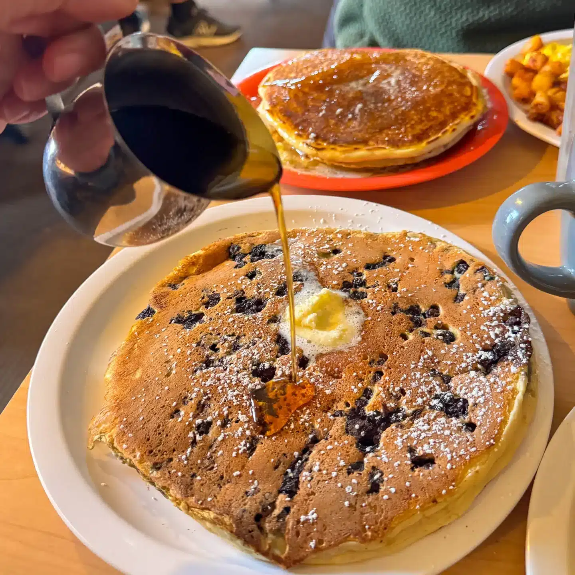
How far from the camera would you say the white plate with potatoes at 535,82 is? Reply in plain English.

Somewhere near 64.9 centimetres.

Tell me the distance between the white plate with potatoes at 535,82 and the red plate at 417,175. Reply in plain English.

I get 14.4 centimetres.

Tell me the distance from the viewpoint to the point at 47,349. Reply in plain English.

Roughly 50.1 centimetres.

